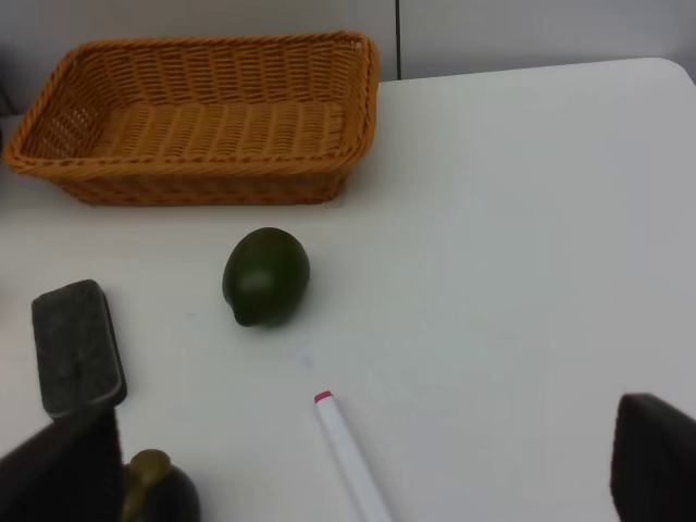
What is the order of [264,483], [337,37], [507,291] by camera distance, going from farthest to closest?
[337,37] → [507,291] → [264,483]

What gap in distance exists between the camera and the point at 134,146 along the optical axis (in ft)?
2.073

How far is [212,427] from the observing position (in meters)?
0.419

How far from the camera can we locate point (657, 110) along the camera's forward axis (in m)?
0.616

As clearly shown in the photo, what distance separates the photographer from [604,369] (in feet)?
1.422

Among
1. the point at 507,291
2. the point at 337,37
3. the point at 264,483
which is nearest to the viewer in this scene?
the point at 264,483

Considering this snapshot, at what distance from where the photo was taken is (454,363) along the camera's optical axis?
17.36 inches

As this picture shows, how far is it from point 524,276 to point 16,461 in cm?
43.4

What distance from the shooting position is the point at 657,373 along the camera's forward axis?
0.430 meters

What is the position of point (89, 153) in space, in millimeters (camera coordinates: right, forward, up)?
(-243, 622, 101)

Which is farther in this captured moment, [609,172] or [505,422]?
[609,172]

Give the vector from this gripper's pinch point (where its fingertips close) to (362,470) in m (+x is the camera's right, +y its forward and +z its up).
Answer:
(0.005, 0.261, -0.090)

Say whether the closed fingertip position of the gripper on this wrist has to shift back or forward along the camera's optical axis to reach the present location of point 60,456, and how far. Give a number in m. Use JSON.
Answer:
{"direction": "back", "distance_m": 0.025}

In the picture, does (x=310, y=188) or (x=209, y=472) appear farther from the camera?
(x=310, y=188)

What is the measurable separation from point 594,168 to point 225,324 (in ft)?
1.096

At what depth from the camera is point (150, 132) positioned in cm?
64.5

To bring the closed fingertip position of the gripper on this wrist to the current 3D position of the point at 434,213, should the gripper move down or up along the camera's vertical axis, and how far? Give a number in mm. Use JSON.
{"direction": "up", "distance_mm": 69}

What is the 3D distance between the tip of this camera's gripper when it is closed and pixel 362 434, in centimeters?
30.0

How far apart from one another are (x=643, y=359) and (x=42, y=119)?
508 mm

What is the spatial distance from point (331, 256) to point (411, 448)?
171 mm

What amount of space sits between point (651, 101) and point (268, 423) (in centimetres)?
46.6

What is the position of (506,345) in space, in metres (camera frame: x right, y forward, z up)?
(0.105, 0.449, -0.056)

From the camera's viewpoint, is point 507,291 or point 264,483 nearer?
point 264,483

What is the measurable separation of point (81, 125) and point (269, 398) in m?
0.349

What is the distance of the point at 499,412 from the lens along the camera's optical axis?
1.363 ft

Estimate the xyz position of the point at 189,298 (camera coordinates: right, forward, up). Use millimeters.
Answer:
(-120, 495, -27)

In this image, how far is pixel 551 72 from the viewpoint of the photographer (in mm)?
668
